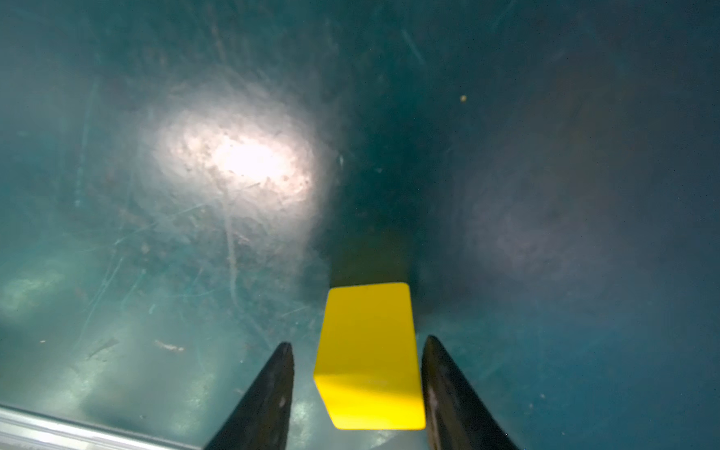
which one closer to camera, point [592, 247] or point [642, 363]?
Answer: point [592, 247]
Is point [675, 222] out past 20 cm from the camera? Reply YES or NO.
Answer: NO.
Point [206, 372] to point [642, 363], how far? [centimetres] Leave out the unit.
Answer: 19.4
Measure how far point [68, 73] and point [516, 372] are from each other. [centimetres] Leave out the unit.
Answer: 18.5
